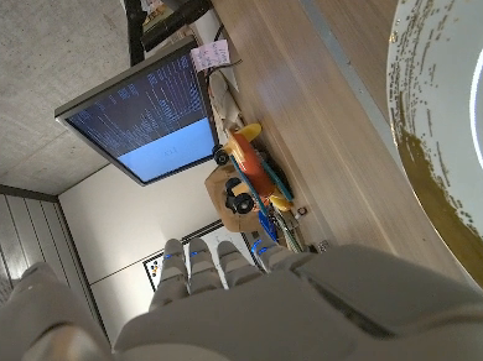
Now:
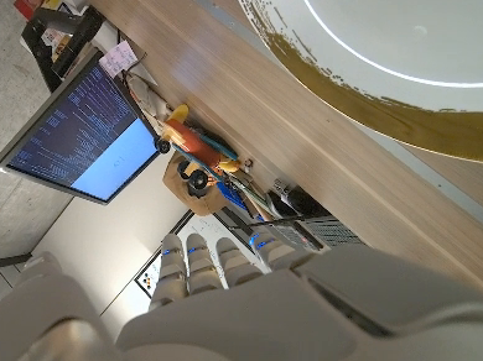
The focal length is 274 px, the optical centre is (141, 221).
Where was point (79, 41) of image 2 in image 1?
[178, 21]
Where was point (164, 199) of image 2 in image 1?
[198, 199]
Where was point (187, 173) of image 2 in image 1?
[234, 192]
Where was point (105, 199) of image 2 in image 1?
[144, 181]
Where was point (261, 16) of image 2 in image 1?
[406, 111]
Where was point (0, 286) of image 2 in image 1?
[21, 215]
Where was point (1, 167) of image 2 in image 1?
[60, 119]
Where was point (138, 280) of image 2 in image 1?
[146, 263]
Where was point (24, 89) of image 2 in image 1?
[104, 41]
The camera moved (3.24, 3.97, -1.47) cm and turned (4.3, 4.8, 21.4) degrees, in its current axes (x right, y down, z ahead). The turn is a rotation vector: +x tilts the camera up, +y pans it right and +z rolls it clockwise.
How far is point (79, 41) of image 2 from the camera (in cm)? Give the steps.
In image 1: (178, 21)
Lens distortion: small, but non-square pixels can throw off triangulation
Estimated depth ≈ 68.2 cm
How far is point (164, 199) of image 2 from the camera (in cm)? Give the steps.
In image 1: (198, 199)
Lens distortion: small
Corrected for the turn = (198, 199) rotated by (-4.3, -4.8, -21.4) degrees = (167, 205)
Parallax in y = 205 − 199 = 6 px, too small to triangulate
Estimated depth ≈ 227.2 cm
